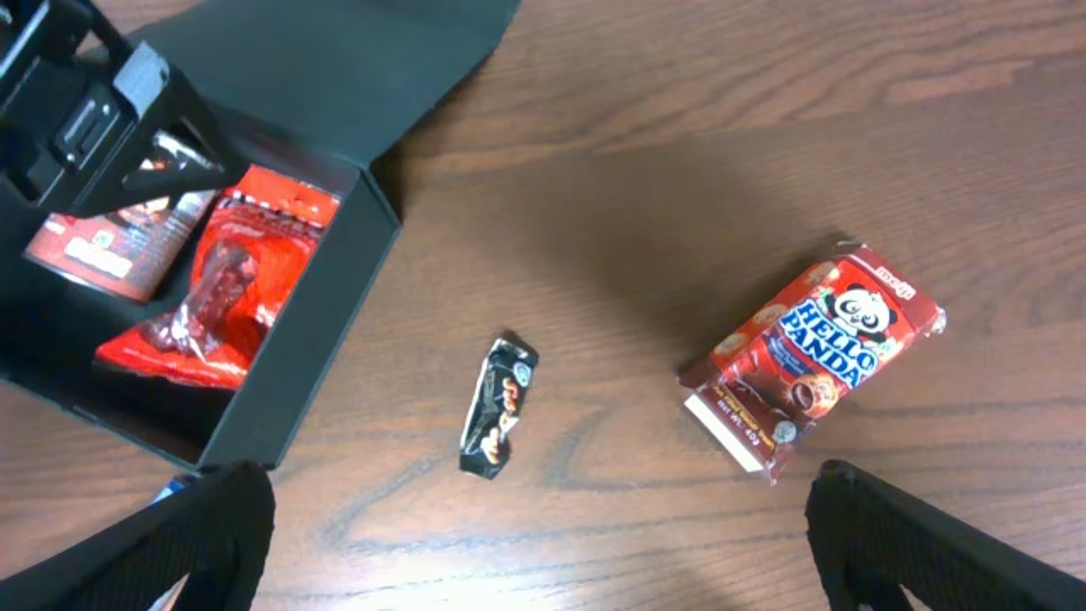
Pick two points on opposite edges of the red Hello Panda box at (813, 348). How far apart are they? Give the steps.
True size ≈ 14.5 cm
Edge pixels: (714, 437), (898, 273)
Apparent size = √((898 - 714)² + (437 - 273)²) = 246 px
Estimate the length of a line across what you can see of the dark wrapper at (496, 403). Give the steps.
True size ≈ 3.1 cm
Edge pixels: (473, 397), (520, 411)
Apparent size = √((520 - 473)² + (411 - 397)²) = 49 px
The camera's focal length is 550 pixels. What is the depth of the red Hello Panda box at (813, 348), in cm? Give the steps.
Distance = focal length · true size / apparent size = 550 · 14.5 / 246 = 32.4 cm
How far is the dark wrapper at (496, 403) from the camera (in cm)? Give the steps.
Distance = focal length · true size / apparent size = 550 · 3.1 / 49 = 34.8 cm
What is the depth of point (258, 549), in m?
0.09
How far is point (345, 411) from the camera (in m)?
0.35
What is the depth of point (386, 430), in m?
0.35
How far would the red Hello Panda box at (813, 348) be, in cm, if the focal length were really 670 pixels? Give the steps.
Distance = focal length · true size / apparent size = 670 · 14.5 / 246 = 39.5 cm
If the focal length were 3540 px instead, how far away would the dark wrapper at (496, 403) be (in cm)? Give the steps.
Distance = focal length · true size / apparent size = 3540 · 3.1 / 49 = 224.0 cm
